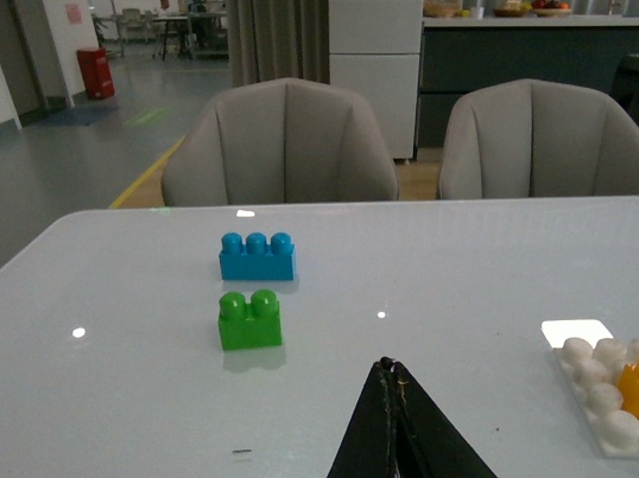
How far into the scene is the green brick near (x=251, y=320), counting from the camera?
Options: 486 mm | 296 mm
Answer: 486 mm
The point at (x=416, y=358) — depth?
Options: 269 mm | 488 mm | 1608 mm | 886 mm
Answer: 488 mm
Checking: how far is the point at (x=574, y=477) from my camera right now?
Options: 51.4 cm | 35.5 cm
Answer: 35.5 cm
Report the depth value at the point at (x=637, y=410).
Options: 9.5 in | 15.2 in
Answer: 15.2 in
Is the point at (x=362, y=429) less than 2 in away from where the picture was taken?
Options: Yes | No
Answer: No
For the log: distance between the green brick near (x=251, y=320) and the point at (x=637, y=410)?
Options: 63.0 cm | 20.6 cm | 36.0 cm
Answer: 36.0 cm
